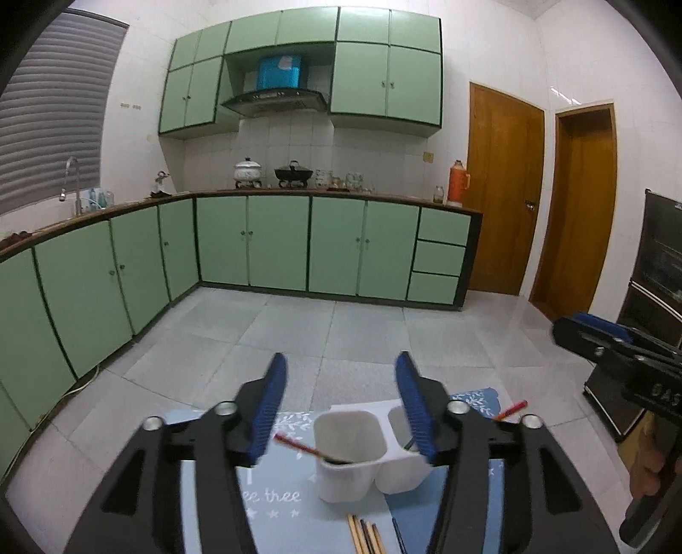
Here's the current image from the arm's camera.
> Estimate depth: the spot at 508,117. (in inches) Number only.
65
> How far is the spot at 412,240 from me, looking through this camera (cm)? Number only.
171
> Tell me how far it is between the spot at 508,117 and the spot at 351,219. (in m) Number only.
1.87
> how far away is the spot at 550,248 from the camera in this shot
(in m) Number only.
1.96
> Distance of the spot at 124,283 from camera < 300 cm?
yes
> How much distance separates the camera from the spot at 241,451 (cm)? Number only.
6
